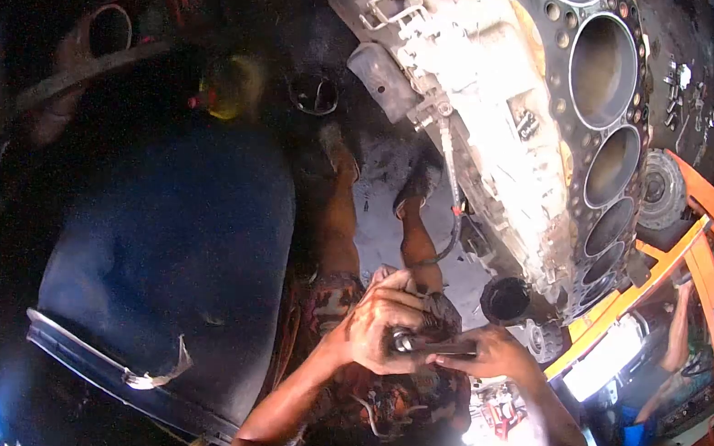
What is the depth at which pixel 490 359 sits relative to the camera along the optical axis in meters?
0.35

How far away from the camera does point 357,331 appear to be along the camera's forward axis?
0.31m

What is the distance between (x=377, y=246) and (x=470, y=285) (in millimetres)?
697

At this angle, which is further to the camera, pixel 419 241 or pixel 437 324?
pixel 419 241

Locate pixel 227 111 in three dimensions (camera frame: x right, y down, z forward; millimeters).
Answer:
(-401, -345, 750)

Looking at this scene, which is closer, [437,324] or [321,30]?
[437,324]

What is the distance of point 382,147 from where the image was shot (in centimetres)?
109.7

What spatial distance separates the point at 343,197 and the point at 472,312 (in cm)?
137.0

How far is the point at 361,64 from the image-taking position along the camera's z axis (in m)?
0.49

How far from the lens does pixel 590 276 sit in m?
0.48

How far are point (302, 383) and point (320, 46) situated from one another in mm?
1007

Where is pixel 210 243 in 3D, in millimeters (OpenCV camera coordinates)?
(-314, 42, 540)

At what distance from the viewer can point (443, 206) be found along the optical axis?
43.88 inches

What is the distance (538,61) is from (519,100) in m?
0.06

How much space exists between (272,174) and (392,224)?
68.2 centimetres

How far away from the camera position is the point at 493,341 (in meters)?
0.36

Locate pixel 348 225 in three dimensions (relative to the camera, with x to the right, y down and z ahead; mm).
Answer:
(-25, 6, 803)

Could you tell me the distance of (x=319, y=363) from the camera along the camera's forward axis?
1.042 feet

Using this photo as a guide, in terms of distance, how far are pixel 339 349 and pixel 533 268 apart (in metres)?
0.47

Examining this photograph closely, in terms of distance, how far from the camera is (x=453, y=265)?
1475 millimetres
